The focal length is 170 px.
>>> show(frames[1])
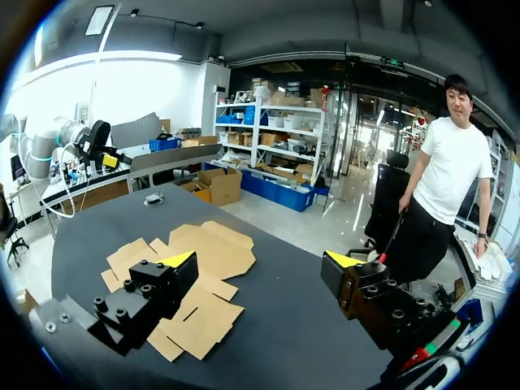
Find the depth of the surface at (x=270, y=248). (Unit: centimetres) ~46 centimetres.
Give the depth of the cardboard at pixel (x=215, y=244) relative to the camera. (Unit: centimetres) ~46 centimetres.
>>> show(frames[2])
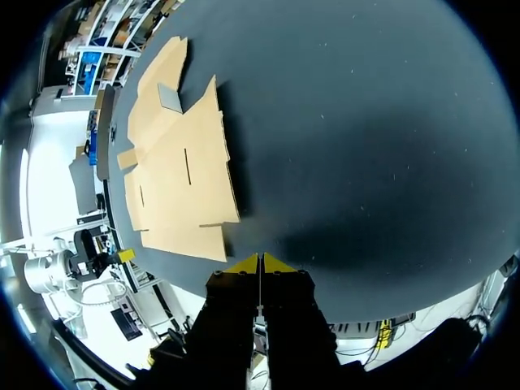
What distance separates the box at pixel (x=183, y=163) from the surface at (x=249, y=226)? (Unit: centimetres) ~12 centimetres.
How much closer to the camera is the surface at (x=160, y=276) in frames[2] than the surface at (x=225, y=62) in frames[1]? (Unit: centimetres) 277 centimetres.
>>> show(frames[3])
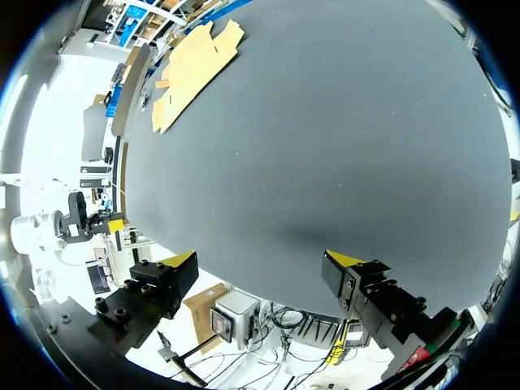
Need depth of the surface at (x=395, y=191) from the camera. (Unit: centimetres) ~14 centimetres.
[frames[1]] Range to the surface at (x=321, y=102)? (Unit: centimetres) ~200 centimetres.
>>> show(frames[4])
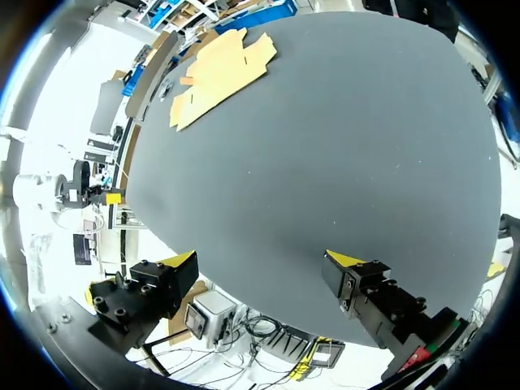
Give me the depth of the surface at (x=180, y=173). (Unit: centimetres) ~38 centimetres.
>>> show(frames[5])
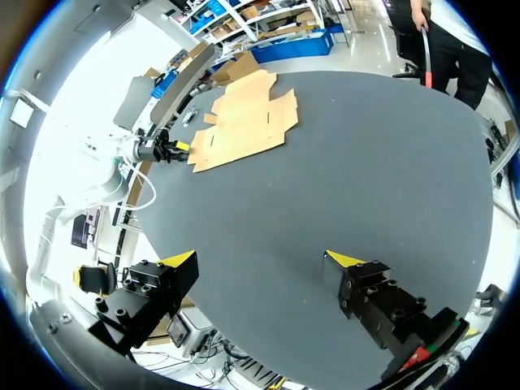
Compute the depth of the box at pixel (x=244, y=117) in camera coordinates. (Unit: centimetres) ~45 centimetres.
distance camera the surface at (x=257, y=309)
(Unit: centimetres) ~26 centimetres.
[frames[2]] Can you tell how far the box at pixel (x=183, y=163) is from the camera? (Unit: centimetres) ~19 centimetres.
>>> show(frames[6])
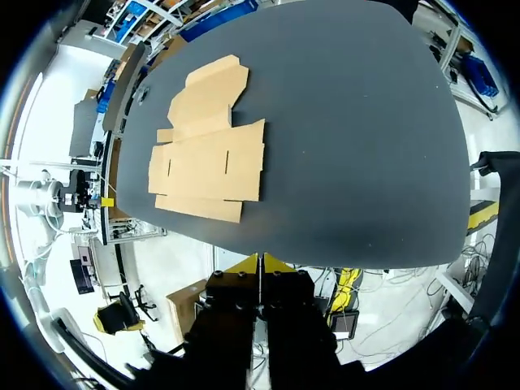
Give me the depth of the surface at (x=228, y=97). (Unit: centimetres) ~31 centimetres.
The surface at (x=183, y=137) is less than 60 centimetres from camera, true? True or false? True.
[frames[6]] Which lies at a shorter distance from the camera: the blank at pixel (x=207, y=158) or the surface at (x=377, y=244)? The surface at (x=377, y=244).
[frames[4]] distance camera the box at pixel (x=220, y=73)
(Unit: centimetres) ~37 centimetres.
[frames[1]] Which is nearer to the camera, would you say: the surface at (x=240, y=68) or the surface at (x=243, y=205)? The surface at (x=243, y=205).
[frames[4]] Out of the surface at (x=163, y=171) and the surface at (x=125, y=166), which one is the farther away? The surface at (x=125, y=166).
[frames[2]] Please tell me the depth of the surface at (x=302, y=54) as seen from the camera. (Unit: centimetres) ~10 centimetres.
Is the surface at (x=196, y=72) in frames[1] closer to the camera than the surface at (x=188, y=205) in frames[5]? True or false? False.
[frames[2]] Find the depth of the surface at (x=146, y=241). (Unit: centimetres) ~30 centimetres.
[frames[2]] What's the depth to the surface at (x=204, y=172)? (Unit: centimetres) ~17 centimetres.
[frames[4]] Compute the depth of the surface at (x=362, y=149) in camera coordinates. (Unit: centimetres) ~19 centimetres.
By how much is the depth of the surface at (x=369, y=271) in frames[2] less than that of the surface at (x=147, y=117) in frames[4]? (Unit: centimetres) 53 centimetres.
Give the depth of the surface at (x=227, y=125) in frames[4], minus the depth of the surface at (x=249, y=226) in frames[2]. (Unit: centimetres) 17 centimetres.
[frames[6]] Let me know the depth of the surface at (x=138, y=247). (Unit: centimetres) ~196 centimetres.
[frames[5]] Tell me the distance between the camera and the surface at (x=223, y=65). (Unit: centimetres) ~182 centimetres.
